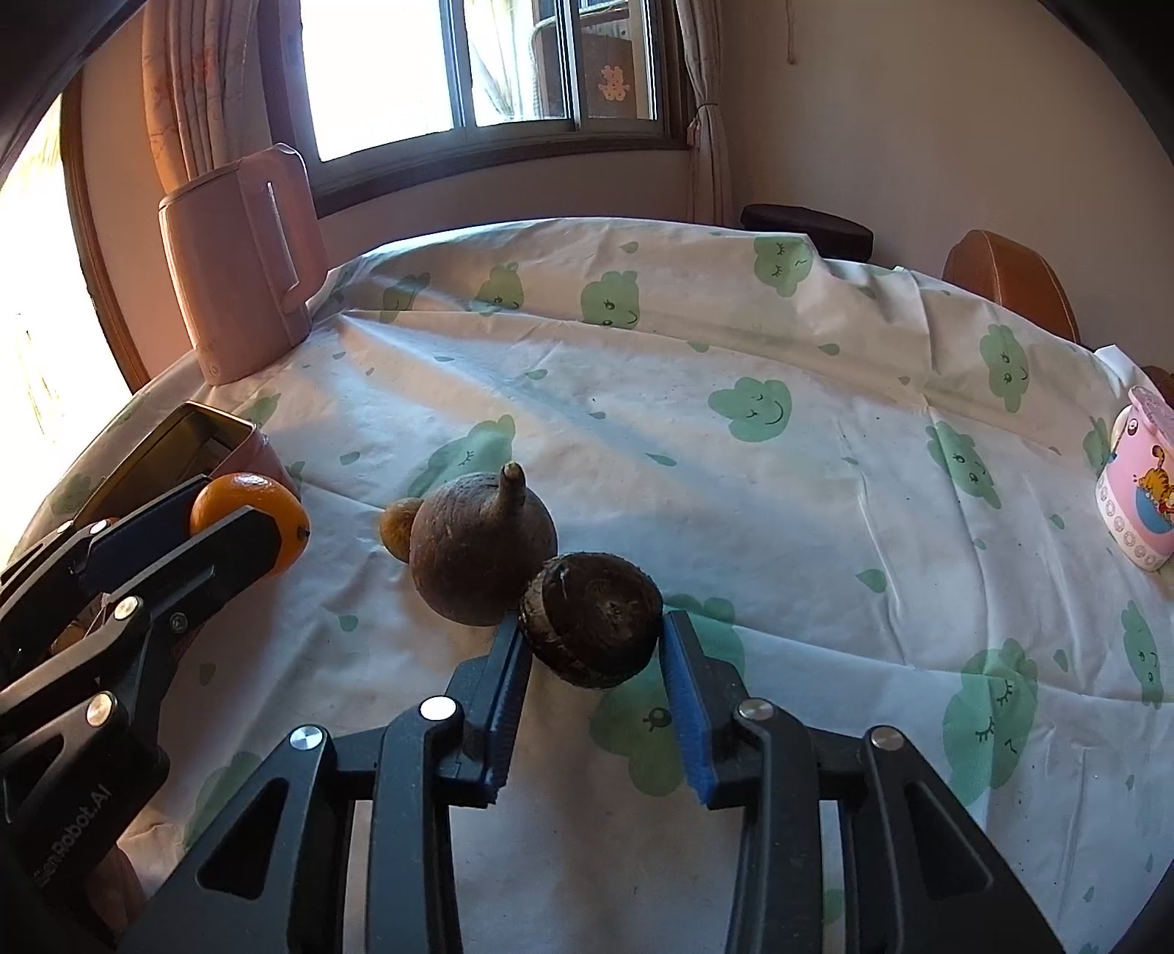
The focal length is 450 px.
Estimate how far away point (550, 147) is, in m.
1.17
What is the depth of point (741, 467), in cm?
18.8
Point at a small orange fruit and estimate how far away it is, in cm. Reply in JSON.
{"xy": [234, 492], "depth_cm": 9.3}
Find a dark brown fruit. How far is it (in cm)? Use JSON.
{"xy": [593, 610], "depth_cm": 10.5}
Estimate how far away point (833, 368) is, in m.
0.24
